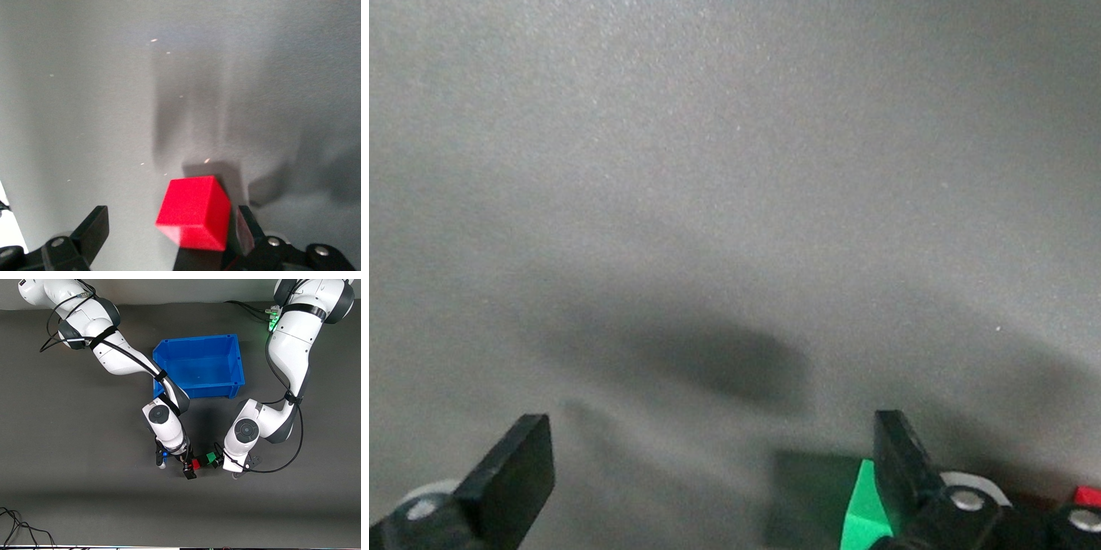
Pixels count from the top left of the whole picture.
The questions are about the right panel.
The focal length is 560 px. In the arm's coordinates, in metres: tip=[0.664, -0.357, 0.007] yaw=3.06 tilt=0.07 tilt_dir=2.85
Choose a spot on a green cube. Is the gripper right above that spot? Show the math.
Green cube: pixel (864, 507)
Where the gripper would land: (714, 429)
Error right in the picture: about 0.042 m
Error up in the picture: about -0.014 m
Picture right, in the arm's axes = (cos(yaw), sin(yaw)) = (cos(3.06), sin(3.06)) = (-0.997, 0.082)
Picture up, in the arm's axes = (-sin(yaw), cos(yaw)) = (-0.082, -0.997)
Move = error right * picture right + error up * picture up = 0.042 * (-0.997, 0.082) + (-0.014) * (-0.082, -0.997) = (-0.041, 0.017) m
Goal = tip + move = (0.664, -0.357) + (-0.041, 0.017) = (0.623, -0.340) m
Length of the move = sqrt((-0.041)^2 + 0.017^2) = 0.044 m
Lined up (within 0.02 m)? 0.044 >= 0.02, so no
